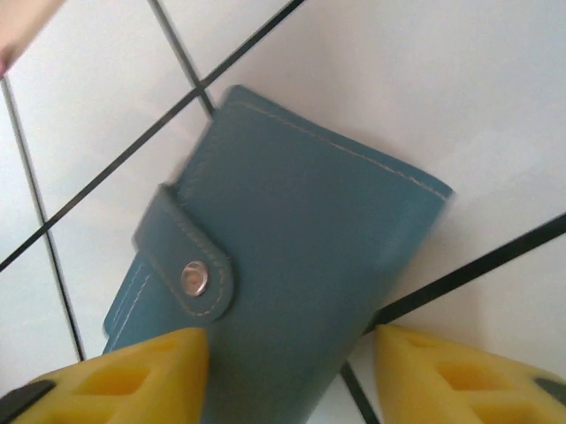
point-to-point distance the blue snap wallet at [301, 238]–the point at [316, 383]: 37 mm
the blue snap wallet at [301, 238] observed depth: 89 mm
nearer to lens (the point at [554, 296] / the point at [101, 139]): The point at [554, 296]
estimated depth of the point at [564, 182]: 80 mm
